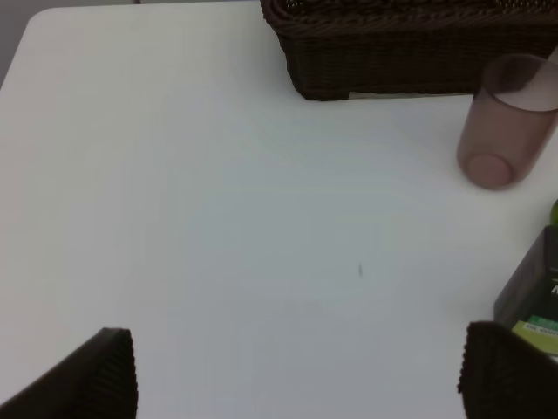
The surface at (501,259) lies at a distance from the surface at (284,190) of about twenty centimetres.
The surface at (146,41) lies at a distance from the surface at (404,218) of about thirty-nine centimetres.
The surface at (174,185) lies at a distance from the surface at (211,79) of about sixteen centimetres.
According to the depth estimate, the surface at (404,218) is forty-eight centimetres from the camera.
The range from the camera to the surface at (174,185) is fifty-one centimetres.
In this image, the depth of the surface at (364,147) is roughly fifty-four centimetres.
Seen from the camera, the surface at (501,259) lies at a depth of forty-five centimetres.
